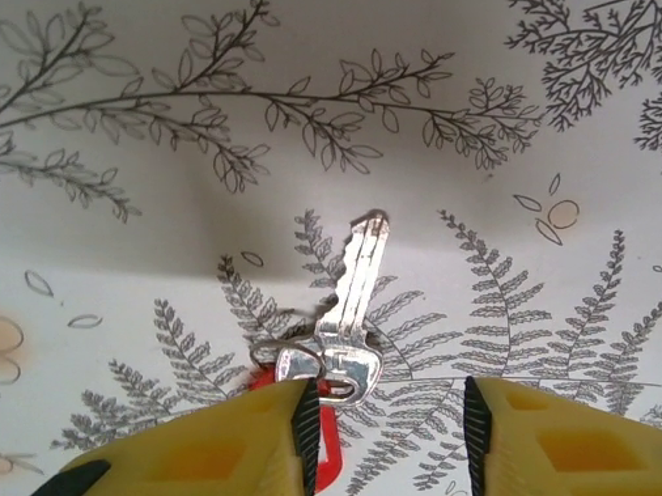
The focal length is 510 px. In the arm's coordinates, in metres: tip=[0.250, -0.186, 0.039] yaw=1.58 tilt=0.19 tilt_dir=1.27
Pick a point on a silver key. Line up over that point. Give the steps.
Silver key: at (339, 340)
Going straight down, the gripper lands at: (370, 310)
Offset right in the image ≈ -0.007 m
Offset up in the image ≈ -0.007 m
Image right, in the arm's axes = (cos(yaw), sin(yaw)) = (cos(1.58), sin(1.58)) = (-0.009, 1.000)
Image up, in the arm's axes = (-sin(yaw), cos(yaw)) = (-1.000, -0.009)
Move = offset right × image right + offset up × image up = -0.007 × (-0.009, 1.000) + (-0.007) × (-1.000, -0.009) = (0.007, -0.007) m
New position = tip + move = (0.250, -0.186) + (0.007, -0.007) = (0.257, -0.193) m
Length of the move = √(0.007² + (-0.007)²) = 0.010 m
Lined up before the move (within 0.02 m)? 0.010 < 0.02, so yes
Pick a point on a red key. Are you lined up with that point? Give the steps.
Red key: at (330, 469)
Going straight down, the gripper lands at: (370, 310)
Offset right in the image ≈ -0.013 m
Offset up in the image ≈ -0.055 m
Image right, in the arm's axes = (cos(yaw), sin(yaw)) = (cos(1.58), sin(1.58)) = (-0.009, 1.000)
Image up, in the arm's axes = (-sin(yaw), cos(yaw)) = (-1.000, -0.009)
Move = offset right × image right + offset up × image up = -0.013 × (-0.009, 1.000) + (-0.055) × (-1.000, -0.009) = (0.055, -0.013) m
New position = tip + move = (0.250, -0.186) + (0.055, -0.013) = (0.305, -0.199) m
Length of the move = √(0.055² + (-0.013)²) = 0.057 m
Lined up (within 0.02 m)? 0.057 ≥ 0.02, so no
